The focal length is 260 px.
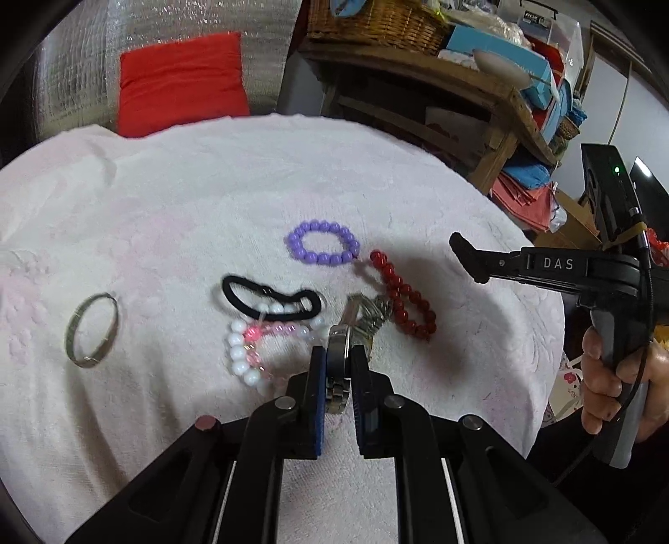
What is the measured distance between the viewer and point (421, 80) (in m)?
0.449

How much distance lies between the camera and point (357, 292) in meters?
0.186

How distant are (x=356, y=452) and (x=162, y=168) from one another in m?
0.376

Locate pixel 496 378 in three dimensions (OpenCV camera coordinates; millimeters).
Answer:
(131, 73, 167)

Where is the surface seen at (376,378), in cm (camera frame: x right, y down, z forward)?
(1.6, 3.4, 9.1)

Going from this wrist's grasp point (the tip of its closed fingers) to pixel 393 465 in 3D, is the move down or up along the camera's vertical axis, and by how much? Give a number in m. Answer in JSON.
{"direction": "down", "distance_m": 0.064}

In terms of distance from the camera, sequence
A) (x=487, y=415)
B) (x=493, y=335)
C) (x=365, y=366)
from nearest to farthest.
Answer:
1. (x=365, y=366)
2. (x=487, y=415)
3. (x=493, y=335)

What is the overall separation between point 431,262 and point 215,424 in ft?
0.734

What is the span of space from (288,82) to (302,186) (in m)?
0.903

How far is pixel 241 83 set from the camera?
57.0 centimetres

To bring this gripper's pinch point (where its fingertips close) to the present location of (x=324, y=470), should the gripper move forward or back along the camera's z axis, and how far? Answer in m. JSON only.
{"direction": "back", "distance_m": 0.023}

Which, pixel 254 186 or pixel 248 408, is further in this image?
pixel 254 186

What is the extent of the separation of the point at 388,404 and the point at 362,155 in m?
0.414

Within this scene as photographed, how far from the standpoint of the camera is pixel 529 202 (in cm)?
86.9

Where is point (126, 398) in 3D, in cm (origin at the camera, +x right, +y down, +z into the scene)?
(-12.0, 6.5, 10.2)

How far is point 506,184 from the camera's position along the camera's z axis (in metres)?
0.890

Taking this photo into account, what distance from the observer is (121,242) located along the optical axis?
167 mm

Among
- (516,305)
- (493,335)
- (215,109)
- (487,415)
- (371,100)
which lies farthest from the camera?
(371,100)

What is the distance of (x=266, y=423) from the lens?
0.064m

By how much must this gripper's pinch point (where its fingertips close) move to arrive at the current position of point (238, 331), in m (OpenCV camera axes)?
(-0.058, -0.008, 0.016)

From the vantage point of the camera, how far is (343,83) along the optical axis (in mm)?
850

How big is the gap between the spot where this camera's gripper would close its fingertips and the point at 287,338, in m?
0.035

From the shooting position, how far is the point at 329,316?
0.169 metres

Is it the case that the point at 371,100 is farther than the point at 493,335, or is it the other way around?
the point at 371,100

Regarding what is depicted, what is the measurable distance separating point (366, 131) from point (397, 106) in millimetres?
468

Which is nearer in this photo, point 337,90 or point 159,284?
point 159,284

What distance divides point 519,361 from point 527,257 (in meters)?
0.122
